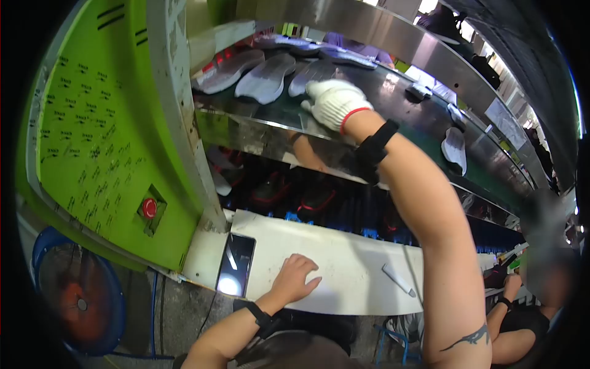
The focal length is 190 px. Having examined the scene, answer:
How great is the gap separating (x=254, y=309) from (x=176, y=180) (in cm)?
33.4

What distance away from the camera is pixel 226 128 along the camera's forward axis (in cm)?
42.2

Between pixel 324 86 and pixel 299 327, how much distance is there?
702mm

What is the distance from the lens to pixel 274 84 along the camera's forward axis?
38.9 cm

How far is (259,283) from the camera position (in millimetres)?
425

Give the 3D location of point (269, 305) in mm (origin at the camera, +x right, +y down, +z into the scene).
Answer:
(-78, 272, 347)

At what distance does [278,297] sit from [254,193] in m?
0.312

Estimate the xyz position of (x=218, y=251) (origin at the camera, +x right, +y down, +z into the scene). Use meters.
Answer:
(-0.229, 0.186, 0.442)

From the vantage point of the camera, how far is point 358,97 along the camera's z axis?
274 millimetres

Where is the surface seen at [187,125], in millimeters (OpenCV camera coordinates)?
(-143, -68, 191)

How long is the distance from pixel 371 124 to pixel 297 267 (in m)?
0.354

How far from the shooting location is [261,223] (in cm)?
52.3

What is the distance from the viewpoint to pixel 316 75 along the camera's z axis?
46.9 cm

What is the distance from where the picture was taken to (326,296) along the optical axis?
0.443 meters

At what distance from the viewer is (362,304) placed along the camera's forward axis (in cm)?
44.4

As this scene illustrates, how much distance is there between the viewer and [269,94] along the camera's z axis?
1.175 feet

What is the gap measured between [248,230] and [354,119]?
405 millimetres
